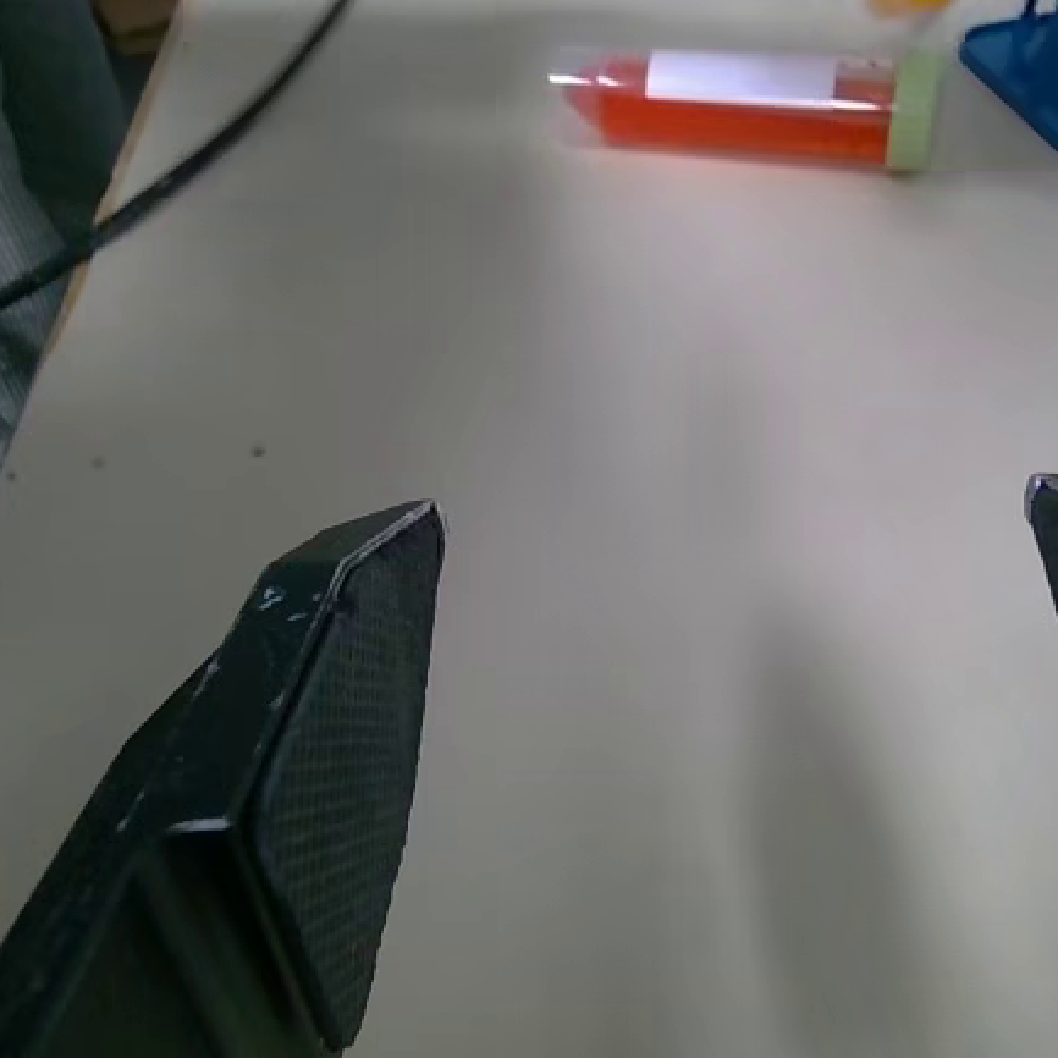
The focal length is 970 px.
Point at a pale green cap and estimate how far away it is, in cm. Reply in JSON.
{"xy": [915, 103], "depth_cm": 27.3}
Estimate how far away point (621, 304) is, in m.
0.244
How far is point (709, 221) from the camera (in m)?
0.267
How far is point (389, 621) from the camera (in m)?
0.082
